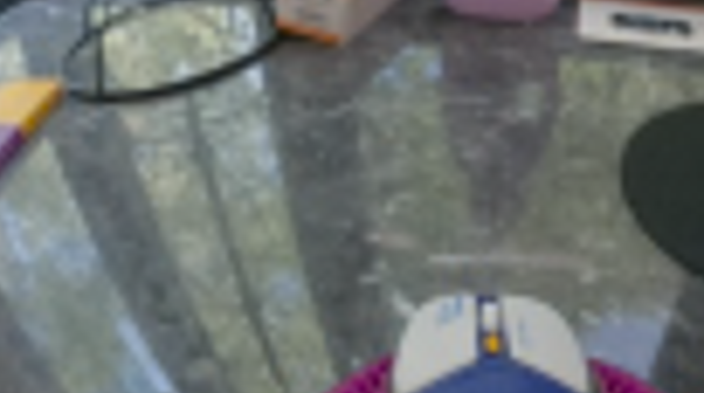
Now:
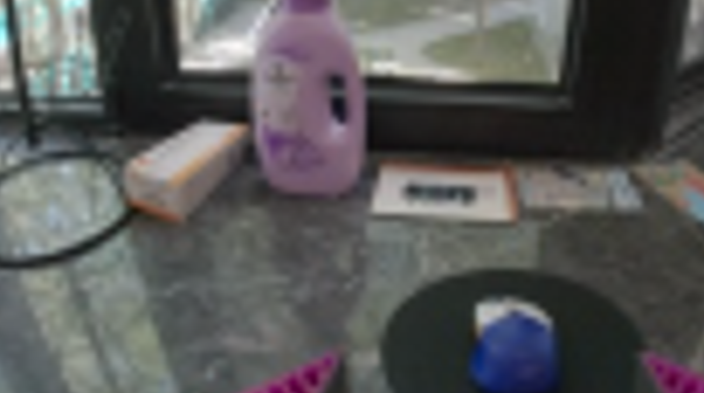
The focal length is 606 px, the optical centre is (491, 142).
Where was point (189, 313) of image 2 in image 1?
[362, 137]
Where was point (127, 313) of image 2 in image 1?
[273, 143]
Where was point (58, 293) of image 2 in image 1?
[181, 125]
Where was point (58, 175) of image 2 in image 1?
[187, 11]
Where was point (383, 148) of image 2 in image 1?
out of view
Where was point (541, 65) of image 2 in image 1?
out of view
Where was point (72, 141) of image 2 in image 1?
out of view
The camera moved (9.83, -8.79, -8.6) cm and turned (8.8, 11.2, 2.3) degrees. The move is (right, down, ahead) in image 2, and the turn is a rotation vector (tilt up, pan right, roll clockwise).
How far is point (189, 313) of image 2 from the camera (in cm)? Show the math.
In image 1: (362, 137)
Lens distortion: too large to triangulate
Estimated depth ≈ 47.1 cm
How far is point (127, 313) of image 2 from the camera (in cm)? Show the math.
In image 1: (273, 143)
Lens distortion: too large to triangulate
Estimated depth ≈ 45.5 cm
